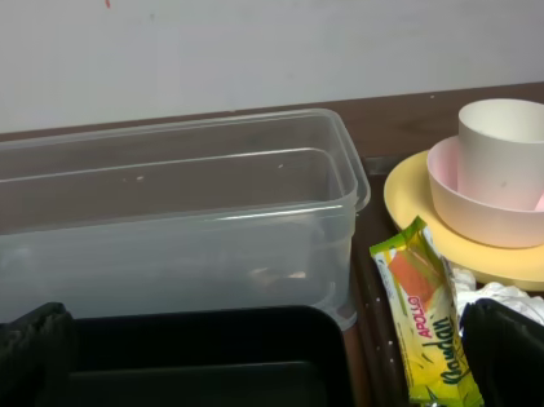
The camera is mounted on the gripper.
which way should the gripper go, right or left, to give the pink bowl located at (495, 212) more room? Answer: left
Would the white cup located at (514, 142) remain out of reach after the fingertips travel 510 mm straight toward it? Yes or no? Answer: No
